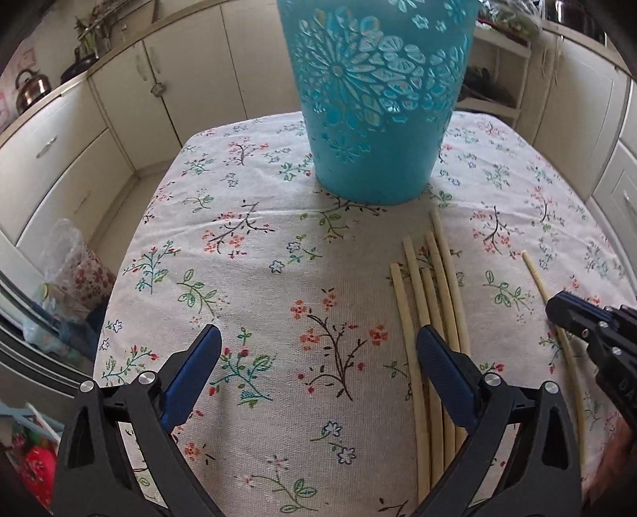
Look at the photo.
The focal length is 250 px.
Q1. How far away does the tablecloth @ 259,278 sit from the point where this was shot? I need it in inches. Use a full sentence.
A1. Relative to the camera, the tablecloth @ 259,278 sits at a depth of 5.7 inches.

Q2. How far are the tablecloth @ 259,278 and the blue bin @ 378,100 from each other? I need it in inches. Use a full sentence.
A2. The straight-line distance between the tablecloth @ 259,278 and the blue bin @ 378,100 is 4.8 inches.

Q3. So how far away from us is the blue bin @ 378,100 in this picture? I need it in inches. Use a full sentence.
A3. From the look of it, the blue bin @ 378,100 is 4.1 inches from the camera.

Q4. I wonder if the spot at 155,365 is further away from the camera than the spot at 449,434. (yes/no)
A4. yes

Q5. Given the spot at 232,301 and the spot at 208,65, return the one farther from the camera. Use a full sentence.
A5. Of the spot at 232,301 and the spot at 208,65, the one with the larger depth is the spot at 208,65.

